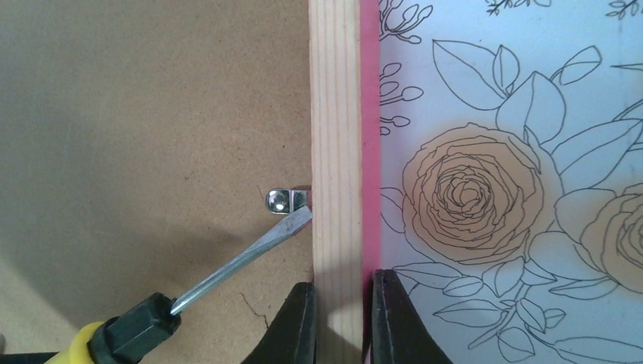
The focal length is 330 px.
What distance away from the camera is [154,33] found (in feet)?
0.388

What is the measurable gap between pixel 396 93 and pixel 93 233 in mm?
136

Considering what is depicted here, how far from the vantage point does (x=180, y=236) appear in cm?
11.8

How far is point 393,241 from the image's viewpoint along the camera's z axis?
0.325ft

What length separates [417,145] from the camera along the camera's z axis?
0.311 feet

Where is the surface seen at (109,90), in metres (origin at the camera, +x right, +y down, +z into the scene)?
(-0.086, -0.038, 0.130)

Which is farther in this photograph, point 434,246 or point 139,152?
point 139,152

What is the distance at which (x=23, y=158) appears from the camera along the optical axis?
0.158 metres

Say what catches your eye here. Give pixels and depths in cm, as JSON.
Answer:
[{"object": "board", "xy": [253, 303], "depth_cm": 10.9}, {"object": "blade", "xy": [243, 262], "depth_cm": 9.3}, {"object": "clip", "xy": [286, 199], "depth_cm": 9.8}]

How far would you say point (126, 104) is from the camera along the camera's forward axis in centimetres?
12.6

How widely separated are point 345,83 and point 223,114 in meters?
0.045

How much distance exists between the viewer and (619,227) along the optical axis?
77mm

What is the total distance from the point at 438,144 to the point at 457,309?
48 millimetres

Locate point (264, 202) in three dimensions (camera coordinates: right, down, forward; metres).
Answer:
(-0.018, 0.006, 0.103)

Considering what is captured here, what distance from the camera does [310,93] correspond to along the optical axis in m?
0.087

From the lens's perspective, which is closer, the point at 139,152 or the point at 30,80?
the point at 139,152

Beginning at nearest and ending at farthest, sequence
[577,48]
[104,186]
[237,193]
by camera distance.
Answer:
1. [577,48]
2. [237,193]
3. [104,186]

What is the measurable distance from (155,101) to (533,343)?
14.3 cm
